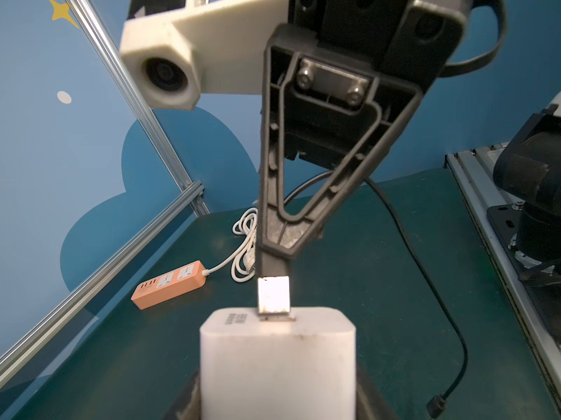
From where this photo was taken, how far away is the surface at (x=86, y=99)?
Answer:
~0.557 meters
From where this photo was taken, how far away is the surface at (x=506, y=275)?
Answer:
~0.272 meters
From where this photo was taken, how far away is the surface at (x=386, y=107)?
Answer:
~0.096 meters
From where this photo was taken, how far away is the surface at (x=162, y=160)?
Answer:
~0.703 meters
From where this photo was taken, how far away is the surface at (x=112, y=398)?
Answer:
~0.316 meters
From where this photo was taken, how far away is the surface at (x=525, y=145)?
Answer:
~0.230 meters
